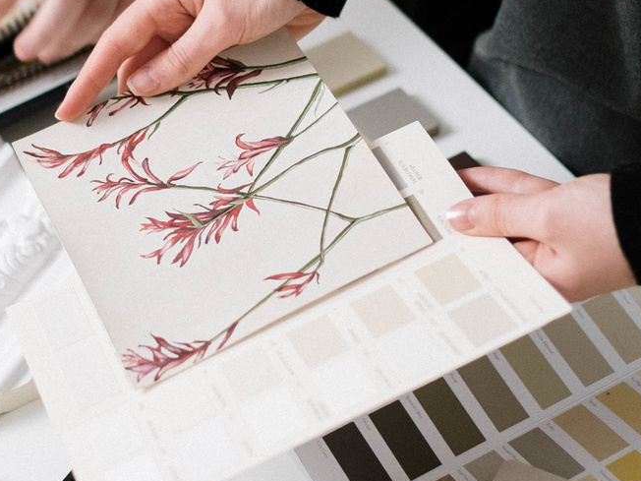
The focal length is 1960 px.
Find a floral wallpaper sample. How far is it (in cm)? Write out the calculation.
Location: (218, 206)
Opposite edges: (64, 243), (380, 169)
Span in the image = √((380 − 64)² + (243 − 169)²) = 325 px
Real span ≈ 16.2 cm
Distance from the camera = focal length × real span / span in the image = 1960 × 16.2 / 325 = 97.7 cm
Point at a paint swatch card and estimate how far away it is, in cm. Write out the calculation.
Location: (273, 359)
Opposite edges: (58, 431), (522, 260)
Span in the image = √((522 − 58)² + (431 − 260)²) = 495 px
Real span ≈ 22.8 cm
Distance from the camera = focal length × real span / span in the image = 1960 × 22.8 / 495 = 90.3 cm
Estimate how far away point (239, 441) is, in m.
0.879
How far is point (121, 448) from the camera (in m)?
0.890
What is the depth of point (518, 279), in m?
0.913
